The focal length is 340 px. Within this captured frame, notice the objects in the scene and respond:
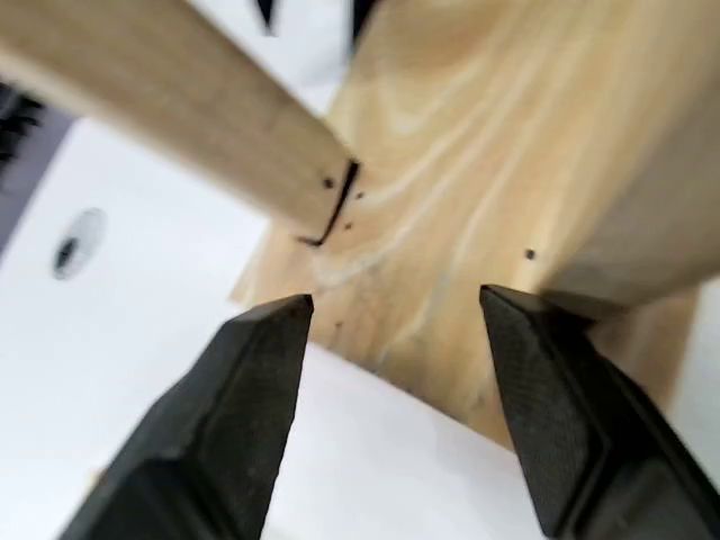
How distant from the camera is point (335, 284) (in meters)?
0.137

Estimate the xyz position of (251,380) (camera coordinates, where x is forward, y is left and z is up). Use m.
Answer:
(0.063, 0.022, -0.017)

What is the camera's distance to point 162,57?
92mm

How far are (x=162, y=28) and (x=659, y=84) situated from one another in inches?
4.48

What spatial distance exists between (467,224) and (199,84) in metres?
0.094

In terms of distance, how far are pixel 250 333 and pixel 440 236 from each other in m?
0.078

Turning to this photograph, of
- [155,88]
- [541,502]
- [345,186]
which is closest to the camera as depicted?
[541,502]

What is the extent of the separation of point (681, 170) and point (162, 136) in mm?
117

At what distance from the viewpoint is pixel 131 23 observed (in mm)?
85

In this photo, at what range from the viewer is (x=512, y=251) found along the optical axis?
0.107 m

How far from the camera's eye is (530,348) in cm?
6.7

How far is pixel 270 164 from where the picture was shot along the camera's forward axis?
0.402 ft

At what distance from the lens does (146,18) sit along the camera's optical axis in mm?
87

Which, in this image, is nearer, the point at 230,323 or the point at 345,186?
the point at 230,323

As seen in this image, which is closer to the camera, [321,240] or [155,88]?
[155,88]

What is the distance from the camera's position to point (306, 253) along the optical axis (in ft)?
0.498

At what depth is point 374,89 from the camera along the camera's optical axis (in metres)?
0.166

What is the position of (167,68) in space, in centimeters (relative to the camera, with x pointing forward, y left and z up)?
(9.4, 5.6, 6.1)

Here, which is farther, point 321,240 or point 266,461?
point 321,240

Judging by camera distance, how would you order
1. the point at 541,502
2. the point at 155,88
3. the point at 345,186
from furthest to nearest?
the point at 345,186 → the point at 155,88 → the point at 541,502

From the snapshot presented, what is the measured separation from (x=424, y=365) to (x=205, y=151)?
97mm

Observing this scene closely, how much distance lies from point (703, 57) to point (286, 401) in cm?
9.0

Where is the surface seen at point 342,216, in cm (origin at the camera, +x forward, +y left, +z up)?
(14.8, 1.3, 3.2)
